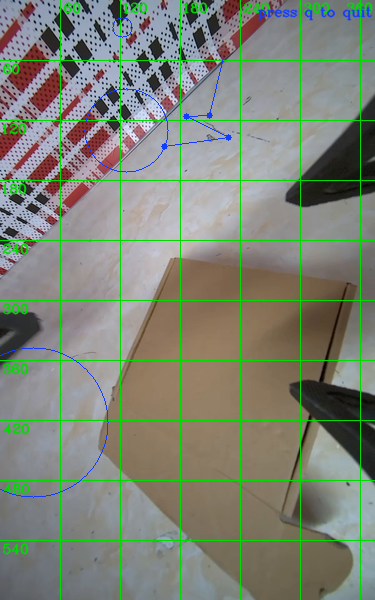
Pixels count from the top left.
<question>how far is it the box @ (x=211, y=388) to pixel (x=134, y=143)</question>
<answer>In the real scene, the box @ (x=211, y=388) and pixel (x=134, y=143) are separated by 0.542m, point to point.</answer>
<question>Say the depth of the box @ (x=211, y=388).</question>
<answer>Relative to the camera, the box @ (x=211, y=388) sits at a depth of 0.165m.</answer>
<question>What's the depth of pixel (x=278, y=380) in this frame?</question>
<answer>Pixel (x=278, y=380) appears at a camera distance of 0.148m.</answer>
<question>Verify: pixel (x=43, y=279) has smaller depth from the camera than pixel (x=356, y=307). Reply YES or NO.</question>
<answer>NO.</answer>
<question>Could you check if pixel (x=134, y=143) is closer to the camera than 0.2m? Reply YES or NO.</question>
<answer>NO.</answer>
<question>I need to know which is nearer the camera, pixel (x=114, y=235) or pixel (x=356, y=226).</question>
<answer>Of pixel (x=114, y=235) and pixel (x=356, y=226), the lower depth value goes to pixel (x=356, y=226).</answer>
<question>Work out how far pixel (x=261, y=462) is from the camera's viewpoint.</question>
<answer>From the viewpoint of this photo, pixel (x=261, y=462) is 0.137m away.</answer>
